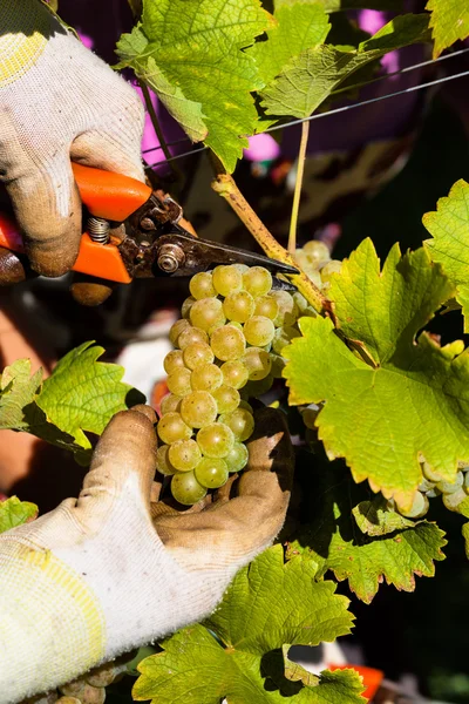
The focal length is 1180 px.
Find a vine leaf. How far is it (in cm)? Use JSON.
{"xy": [334, 67], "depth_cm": 60.1}
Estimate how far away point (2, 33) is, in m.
0.565
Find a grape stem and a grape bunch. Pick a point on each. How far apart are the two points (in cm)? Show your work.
Grape stem: pixel (267, 239), depth ≈ 61.2 cm
Grape bunch: pixel (219, 374), depth ≈ 56.6 cm
Offset across the image ≈ 7.3 cm
Depth offset = 61.2 - 56.6 = 4.6 cm
Total distance = √(offset across the image² + depth offset²) = √(7.3² + 4.6²) = 8.6 cm
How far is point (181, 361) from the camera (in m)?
0.575
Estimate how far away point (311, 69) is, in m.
0.602
